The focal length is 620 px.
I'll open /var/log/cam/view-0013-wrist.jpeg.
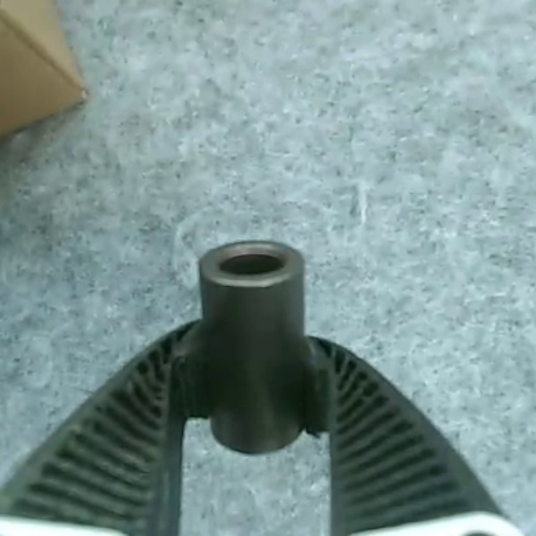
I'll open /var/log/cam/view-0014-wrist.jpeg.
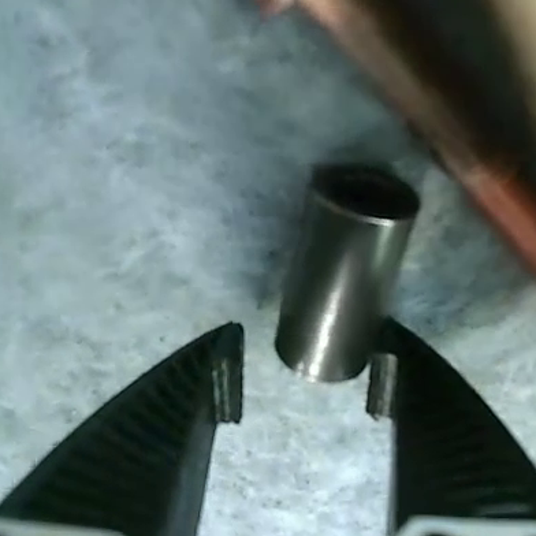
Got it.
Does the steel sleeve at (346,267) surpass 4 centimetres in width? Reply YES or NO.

NO

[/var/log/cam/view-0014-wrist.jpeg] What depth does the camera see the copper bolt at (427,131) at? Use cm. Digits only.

8.8

